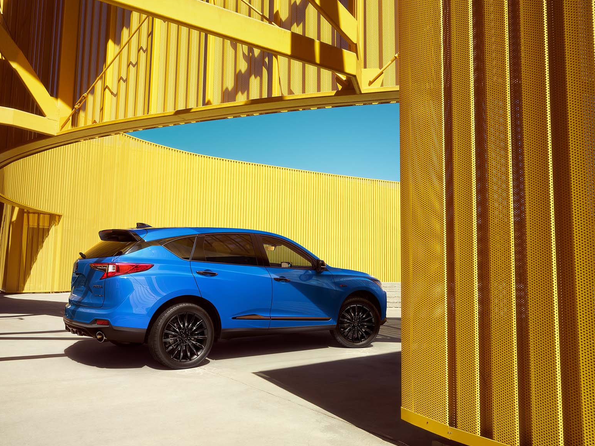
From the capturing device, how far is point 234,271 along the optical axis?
18.9ft

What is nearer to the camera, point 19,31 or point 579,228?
point 579,228

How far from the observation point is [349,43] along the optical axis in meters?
5.42

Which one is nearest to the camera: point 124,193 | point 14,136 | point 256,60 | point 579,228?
point 579,228

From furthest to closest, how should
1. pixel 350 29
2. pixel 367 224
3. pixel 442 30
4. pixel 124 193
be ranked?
pixel 367 224
pixel 124 193
pixel 350 29
pixel 442 30

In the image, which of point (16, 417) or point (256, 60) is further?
point (256, 60)

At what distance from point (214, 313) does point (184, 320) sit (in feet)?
1.27

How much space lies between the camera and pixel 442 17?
326 cm

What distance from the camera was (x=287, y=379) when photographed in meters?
5.03

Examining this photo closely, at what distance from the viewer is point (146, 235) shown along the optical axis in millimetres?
5363

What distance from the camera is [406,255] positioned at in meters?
3.38

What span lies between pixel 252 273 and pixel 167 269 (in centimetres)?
113

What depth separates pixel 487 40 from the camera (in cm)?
298

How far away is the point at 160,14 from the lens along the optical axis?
4.21 metres

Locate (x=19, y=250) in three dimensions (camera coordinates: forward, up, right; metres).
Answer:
(16.10, -0.95, -9.62)

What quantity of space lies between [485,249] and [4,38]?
663 centimetres

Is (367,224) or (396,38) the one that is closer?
(396,38)

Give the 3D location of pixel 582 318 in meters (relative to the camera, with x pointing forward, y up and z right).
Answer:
(2.45, -0.47, 1.41)

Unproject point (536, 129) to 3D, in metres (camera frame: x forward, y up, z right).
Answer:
(2.72, 0.52, 1.33)

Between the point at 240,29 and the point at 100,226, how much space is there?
1534cm

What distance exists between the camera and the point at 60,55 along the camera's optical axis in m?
7.17

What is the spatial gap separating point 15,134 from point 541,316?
28.9 feet

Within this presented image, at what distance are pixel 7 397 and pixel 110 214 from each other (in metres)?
15.2
